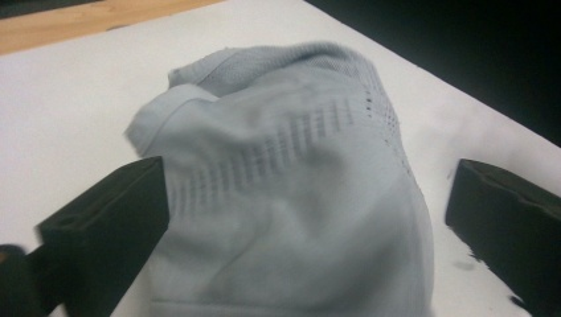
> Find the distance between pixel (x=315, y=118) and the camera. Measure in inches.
Approximately 4.4in.
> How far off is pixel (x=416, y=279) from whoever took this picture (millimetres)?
Approximately 97mm.
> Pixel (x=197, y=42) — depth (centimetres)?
Approximately 31.4cm.
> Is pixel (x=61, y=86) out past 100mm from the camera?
Yes.
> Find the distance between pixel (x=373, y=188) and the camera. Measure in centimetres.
Approximately 10.0cm.
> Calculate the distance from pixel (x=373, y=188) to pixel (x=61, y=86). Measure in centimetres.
Approximately 26.3cm.
